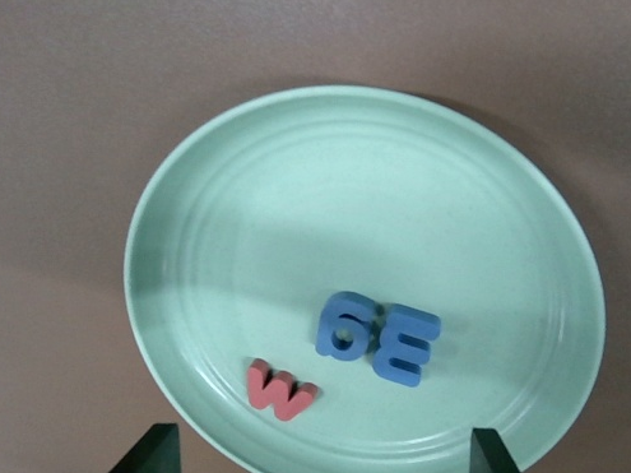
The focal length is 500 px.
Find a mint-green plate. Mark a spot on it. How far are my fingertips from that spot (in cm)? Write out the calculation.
Where the fingertips would meet: at (326, 452), depth ~ 16.4 cm
Mint-green plate: at (311, 193), depth ~ 20.7 cm
Ahead = object depth - fingertip depth = 20.7 - 16.4 = 4.3 cm
Right of the fingertips ~ -0.9 cm
Down from the fingertips ~ -9.2 cm
Straight-line distance = sqrt(ahead**2 + right**2 + down**2) = sqrt(4.3**2 + (-0.9)**2 + (-9.2)**2) = 10.2 cm
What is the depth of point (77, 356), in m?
0.278
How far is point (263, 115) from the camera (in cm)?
17.9
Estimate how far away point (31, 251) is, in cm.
25.2
